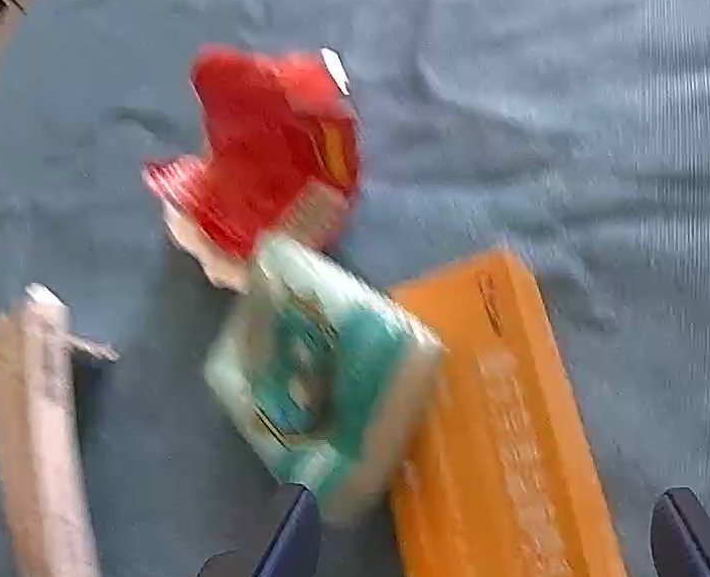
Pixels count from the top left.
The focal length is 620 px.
What distance is point (623, 231) from the camera at (centimetres)?
Answer: 18.8 centimetres
teal packet visible? Reply YES or NO.
Answer: YES
How far is point (189, 378) away from point (30, 337) (centimetres)?
Answer: 6.5 centimetres
whether the red packet at (269, 153) is farther from the viewer than point (297, 421)
Reply YES or NO. (Use null if it's out of view.)
Answer: YES
